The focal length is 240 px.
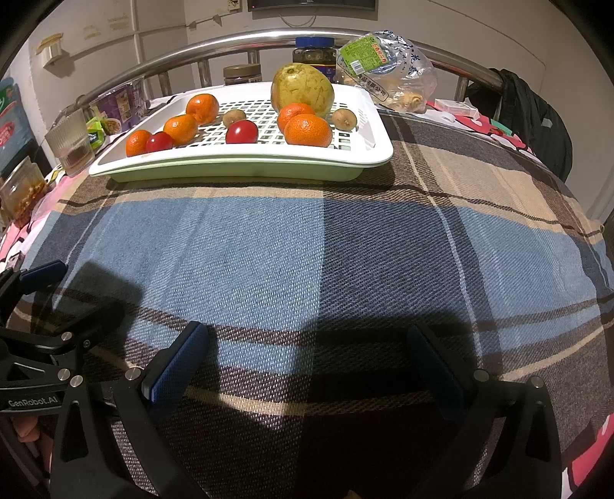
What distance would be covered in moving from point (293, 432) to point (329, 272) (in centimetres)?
8.5

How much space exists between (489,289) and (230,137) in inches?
9.12

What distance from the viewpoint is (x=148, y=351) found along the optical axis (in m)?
0.10

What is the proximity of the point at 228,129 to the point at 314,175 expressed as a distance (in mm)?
89

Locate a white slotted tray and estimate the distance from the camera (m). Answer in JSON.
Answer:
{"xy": [378, 131], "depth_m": 0.176}

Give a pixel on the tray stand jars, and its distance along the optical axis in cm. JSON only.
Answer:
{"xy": [315, 54], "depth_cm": 26.2}

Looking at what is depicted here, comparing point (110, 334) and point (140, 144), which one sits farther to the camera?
point (140, 144)

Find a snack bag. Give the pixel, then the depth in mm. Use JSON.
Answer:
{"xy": [388, 65], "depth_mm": 273}

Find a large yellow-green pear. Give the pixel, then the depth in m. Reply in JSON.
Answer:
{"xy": [302, 91], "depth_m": 0.192}

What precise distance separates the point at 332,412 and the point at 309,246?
9.3 centimetres

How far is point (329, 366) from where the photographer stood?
0.10 metres

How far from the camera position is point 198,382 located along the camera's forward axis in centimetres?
9.3

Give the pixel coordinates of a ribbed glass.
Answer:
[72,144]

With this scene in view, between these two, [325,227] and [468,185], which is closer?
[325,227]

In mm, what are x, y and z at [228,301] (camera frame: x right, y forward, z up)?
(-41, 121, -24)

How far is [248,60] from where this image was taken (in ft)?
1.40

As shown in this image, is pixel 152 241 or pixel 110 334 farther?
pixel 152 241

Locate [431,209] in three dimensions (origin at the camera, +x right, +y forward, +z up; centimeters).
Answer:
(10.0, 16.5, 3.7)

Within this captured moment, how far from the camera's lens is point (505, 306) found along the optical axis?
0.11 meters

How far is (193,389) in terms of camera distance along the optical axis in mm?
90

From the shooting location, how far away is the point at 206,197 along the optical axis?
173 millimetres

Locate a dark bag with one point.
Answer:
(537, 115)

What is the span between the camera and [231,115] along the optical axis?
8.57 inches
